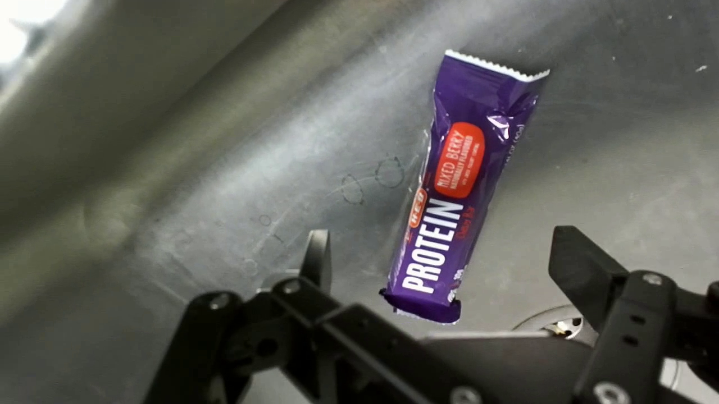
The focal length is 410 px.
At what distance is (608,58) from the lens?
18.6cm

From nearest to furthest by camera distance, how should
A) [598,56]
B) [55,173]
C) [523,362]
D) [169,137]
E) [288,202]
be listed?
[523,362]
[55,173]
[598,56]
[169,137]
[288,202]

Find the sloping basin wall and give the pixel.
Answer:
(168, 112)

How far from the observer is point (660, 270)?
0.23 meters

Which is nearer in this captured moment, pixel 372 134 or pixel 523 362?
pixel 523 362

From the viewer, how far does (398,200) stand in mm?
226

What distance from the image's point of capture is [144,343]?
0.22 m

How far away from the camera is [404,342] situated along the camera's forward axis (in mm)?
84

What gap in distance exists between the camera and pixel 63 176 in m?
0.17

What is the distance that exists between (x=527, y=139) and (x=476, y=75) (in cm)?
4.8

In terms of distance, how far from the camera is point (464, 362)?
8.7cm

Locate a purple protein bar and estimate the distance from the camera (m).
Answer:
(460, 185), 0.199 m

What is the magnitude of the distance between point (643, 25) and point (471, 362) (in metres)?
0.17

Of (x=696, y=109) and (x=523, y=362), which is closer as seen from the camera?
(x=523, y=362)

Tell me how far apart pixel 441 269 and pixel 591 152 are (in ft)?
0.31

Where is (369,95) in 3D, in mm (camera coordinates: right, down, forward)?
(3, -50, 203)

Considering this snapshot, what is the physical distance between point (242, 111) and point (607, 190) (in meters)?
0.19

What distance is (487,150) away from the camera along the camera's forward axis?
0.630 ft

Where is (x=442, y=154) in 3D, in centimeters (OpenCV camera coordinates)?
(3.8, -2.0, 19.4)
